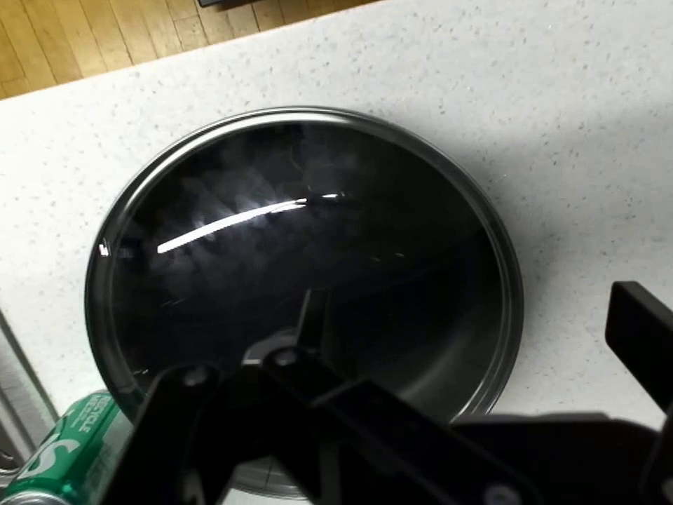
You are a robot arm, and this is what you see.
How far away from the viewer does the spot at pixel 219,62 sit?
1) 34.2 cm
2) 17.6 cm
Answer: 1
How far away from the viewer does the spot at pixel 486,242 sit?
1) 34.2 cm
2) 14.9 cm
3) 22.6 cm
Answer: 1
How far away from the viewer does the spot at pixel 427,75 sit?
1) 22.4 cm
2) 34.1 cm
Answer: 2
